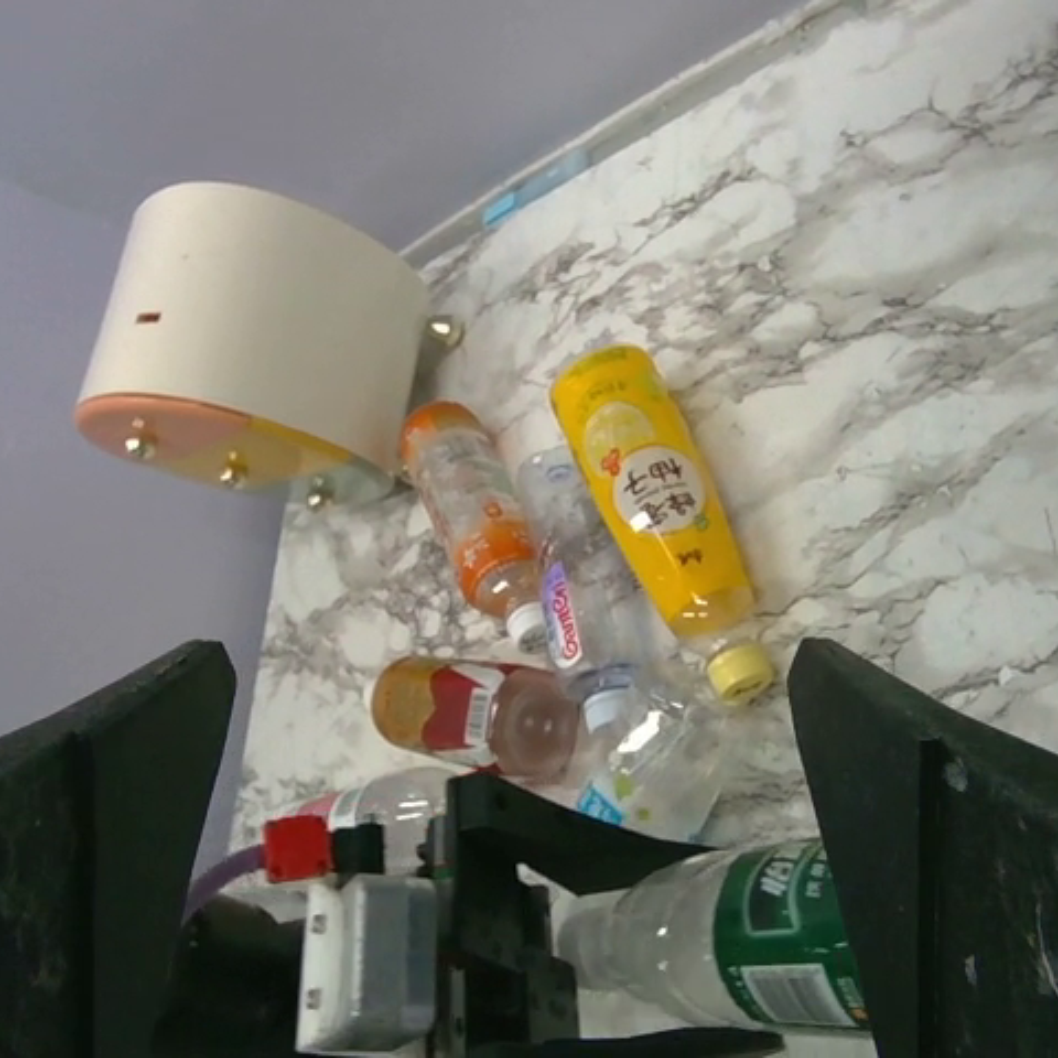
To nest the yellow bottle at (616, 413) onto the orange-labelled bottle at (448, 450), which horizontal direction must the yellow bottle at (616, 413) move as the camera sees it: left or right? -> Left.
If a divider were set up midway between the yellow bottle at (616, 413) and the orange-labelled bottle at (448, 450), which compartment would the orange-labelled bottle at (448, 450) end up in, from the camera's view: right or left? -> Left.
